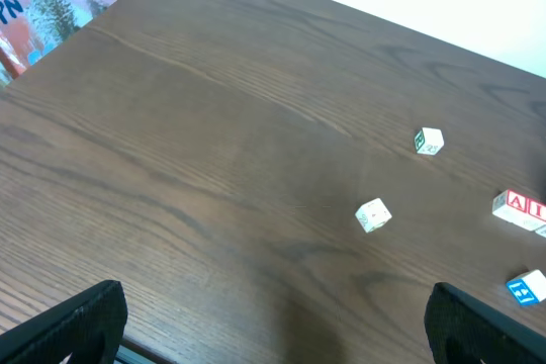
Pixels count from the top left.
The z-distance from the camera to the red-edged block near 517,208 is 45 centimeters.
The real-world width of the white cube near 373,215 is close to 4 centimeters.
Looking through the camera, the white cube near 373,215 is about 43 centimeters away.
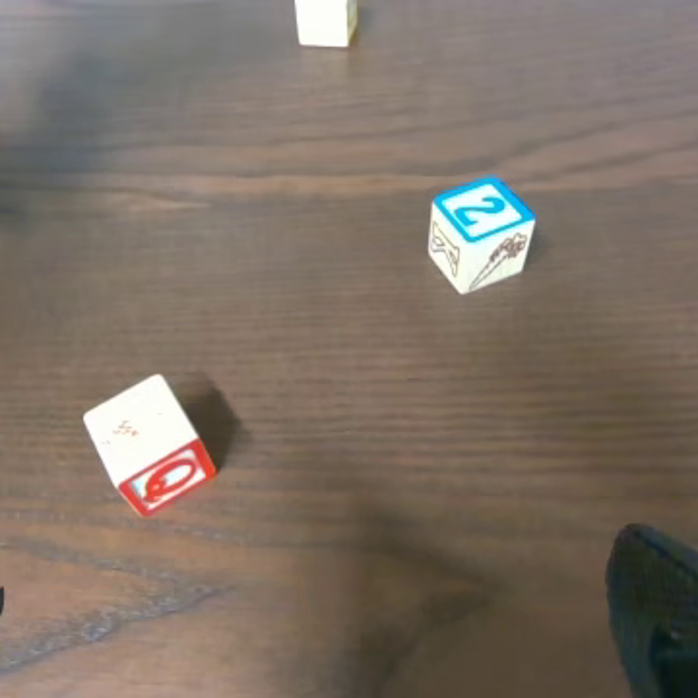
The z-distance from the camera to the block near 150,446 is 20 centimeters.
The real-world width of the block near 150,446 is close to 3 centimeters.
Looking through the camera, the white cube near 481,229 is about 24 centimeters away.
